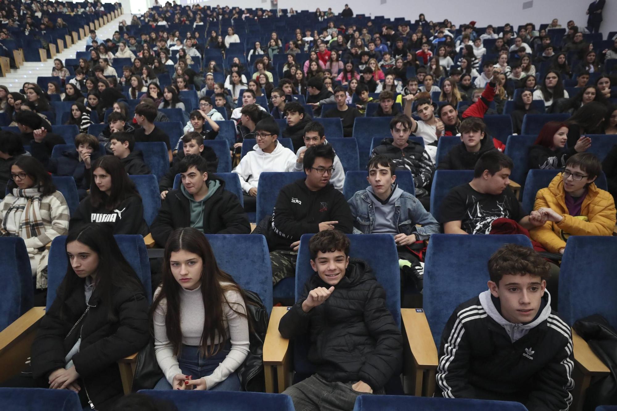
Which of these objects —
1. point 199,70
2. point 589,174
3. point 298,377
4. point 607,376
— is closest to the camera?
point 607,376

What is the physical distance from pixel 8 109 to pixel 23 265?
4.28 m

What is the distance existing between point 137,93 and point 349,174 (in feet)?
15.2

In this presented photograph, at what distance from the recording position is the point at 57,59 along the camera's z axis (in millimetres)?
7695

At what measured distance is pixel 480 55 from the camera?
816cm

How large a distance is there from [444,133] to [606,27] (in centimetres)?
778

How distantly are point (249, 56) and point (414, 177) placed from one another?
664 centimetres

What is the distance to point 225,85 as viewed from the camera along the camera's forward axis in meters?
6.62

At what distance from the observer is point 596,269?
5.38 ft

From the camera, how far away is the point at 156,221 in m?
2.33

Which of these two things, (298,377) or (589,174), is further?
(589,174)

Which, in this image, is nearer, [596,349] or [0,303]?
[596,349]

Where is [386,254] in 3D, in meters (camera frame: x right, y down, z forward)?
(0.31, 0.20, 1.71)

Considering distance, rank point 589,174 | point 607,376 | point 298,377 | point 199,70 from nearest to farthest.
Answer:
point 607,376 → point 298,377 → point 589,174 → point 199,70

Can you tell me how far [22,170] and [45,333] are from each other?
121 centimetres

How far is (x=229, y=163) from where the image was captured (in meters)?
3.45

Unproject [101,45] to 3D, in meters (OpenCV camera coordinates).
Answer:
(-4.41, -3.42, 9.08)

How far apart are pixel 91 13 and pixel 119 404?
55.8 feet

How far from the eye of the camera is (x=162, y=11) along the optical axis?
16.4m

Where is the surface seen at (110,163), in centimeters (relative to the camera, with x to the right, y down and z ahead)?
(-106, -22, 228)

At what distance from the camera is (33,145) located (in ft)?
11.9

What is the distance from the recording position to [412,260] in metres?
2.06
